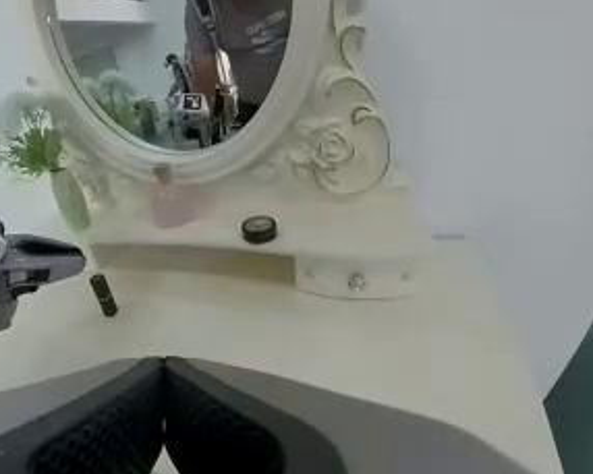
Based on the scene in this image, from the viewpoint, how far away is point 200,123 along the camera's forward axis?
0.500 m

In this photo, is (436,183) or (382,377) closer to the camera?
(382,377)

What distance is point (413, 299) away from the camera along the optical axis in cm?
47.1

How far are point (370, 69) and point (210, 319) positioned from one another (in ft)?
1.379

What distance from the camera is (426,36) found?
0.403 metres

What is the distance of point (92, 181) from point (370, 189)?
52.5cm

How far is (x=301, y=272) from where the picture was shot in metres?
0.475

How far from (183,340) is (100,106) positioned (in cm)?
47.2

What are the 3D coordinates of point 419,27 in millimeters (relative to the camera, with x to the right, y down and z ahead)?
(188, -270, 396)

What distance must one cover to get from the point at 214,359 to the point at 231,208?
24.9 centimetres

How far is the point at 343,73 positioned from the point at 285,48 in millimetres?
89

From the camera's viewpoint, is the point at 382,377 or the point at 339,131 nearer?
the point at 382,377

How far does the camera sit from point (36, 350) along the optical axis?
0.372 metres

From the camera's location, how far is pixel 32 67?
41.4 centimetres

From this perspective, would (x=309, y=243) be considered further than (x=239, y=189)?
No

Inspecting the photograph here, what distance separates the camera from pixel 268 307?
1.538ft

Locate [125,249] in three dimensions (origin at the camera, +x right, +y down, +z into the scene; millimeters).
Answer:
(-314, 30, 529)

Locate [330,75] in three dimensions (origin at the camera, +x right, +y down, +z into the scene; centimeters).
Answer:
(5.8, -21.7, 41.8)

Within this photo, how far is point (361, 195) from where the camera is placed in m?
0.509

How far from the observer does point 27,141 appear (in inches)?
15.19

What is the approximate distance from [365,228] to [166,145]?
36.9cm
